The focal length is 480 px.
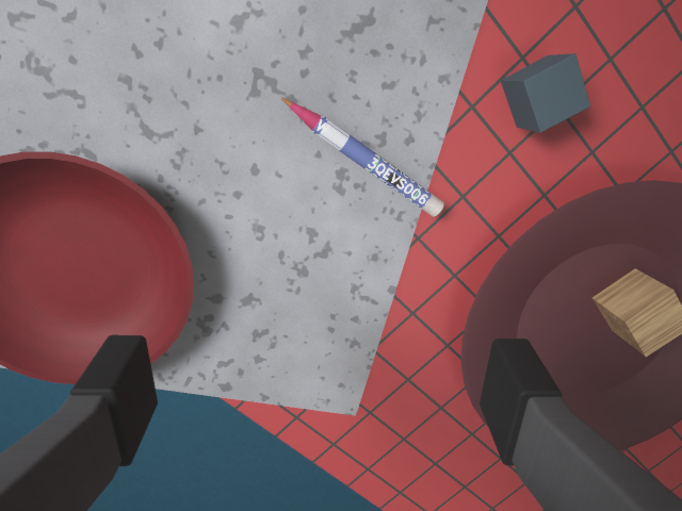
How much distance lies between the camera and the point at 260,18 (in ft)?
0.711

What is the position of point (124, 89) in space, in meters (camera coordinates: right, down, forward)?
(-0.101, -0.077, 0.221)

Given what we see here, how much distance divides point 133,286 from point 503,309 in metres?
0.205

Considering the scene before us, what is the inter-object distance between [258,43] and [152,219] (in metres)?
0.097

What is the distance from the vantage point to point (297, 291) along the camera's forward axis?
0.876 ft

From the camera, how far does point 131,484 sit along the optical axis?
1.296m

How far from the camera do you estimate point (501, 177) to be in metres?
0.257

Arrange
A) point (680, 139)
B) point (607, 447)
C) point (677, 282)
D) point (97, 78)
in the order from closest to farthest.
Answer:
point (607, 447), point (97, 78), point (680, 139), point (677, 282)

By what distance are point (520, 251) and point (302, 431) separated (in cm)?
17.3

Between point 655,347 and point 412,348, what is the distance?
0.444 feet

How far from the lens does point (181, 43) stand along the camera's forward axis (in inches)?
8.53

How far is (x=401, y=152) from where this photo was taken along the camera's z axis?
9.67 inches

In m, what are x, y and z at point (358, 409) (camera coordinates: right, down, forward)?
(0.011, 0.098, 0.302)

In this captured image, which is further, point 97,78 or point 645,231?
point 645,231

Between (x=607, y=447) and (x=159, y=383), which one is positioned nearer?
(x=607, y=447)

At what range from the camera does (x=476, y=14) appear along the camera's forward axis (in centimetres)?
22.6

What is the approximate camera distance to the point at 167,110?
0.226 meters
